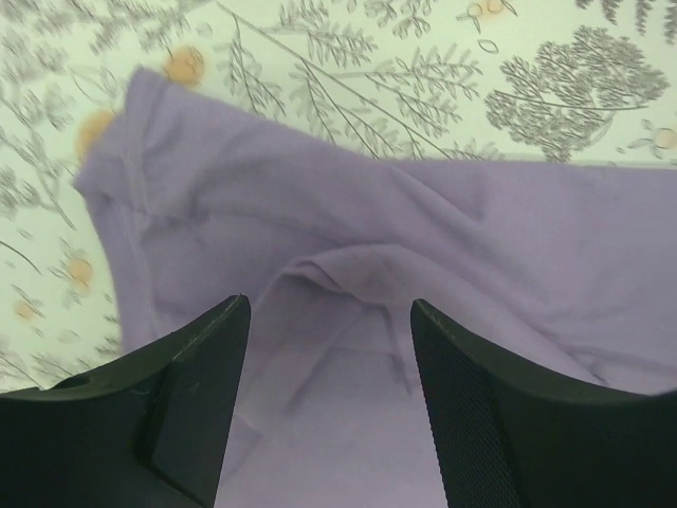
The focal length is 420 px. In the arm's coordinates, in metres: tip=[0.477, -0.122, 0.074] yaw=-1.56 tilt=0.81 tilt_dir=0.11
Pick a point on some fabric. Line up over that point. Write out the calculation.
Fabric: pixel (215, 203)
Where the gripper would land: (338, 288)
Offset right in the picture ~ -0.063 m
Offset up in the picture ~ 0.040 m
Picture right, in the arm's axes = (cos(yaw), sin(yaw)) = (cos(-1.56), sin(-1.56)) = (0.011, -1.000)
Picture up, in the arm's axes = (-sin(yaw), cos(yaw)) = (1.000, 0.011)
Move = offset right * picture right + offset up * picture up = -0.063 * (0.011, -1.000) + 0.040 * (1.000, 0.011) = (0.039, 0.063) m
Goal = tip + move = (0.477, -0.122) + (0.039, 0.063) = (0.516, -0.059) m
Length of the move = sqrt(0.039**2 + 0.063**2) = 0.074 m
Lined up already (within 0.02 m)? 0.074 >= 0.02, so no
